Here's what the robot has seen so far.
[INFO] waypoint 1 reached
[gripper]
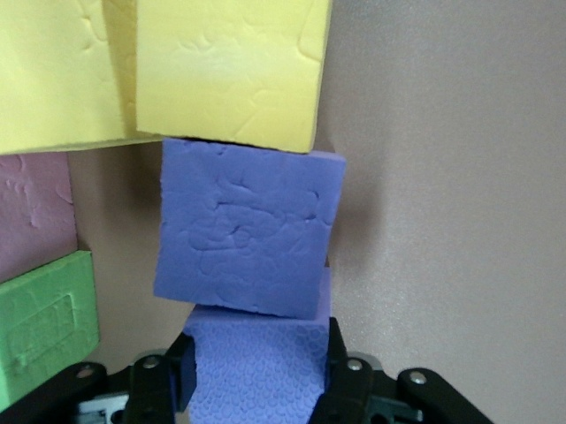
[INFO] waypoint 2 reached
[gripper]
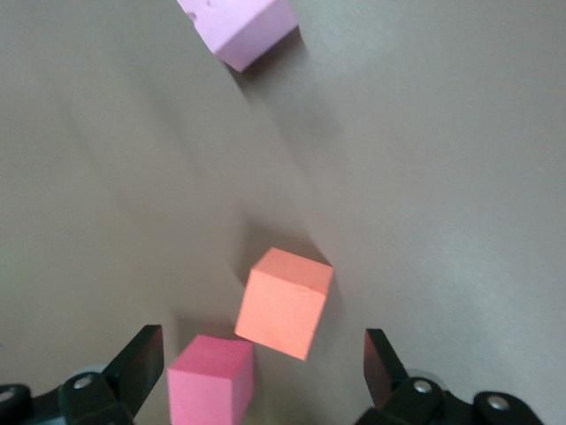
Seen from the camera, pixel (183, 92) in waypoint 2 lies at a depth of 30.8 cm.
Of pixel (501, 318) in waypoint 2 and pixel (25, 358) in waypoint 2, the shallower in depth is pixel (501, 318) in waypoint 2.
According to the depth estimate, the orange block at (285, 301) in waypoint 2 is 26.1 cm from the camera.
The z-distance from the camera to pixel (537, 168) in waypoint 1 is 15.8 cm.
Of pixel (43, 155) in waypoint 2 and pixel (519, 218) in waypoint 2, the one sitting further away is pixel (43, 155) in waypoint 2.
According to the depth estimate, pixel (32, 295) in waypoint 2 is 39.5 cm from the camera.
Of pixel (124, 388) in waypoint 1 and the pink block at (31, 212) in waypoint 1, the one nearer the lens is pixel (124, 388) in waypoint 1.
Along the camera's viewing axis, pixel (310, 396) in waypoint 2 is 34.4 cm out.
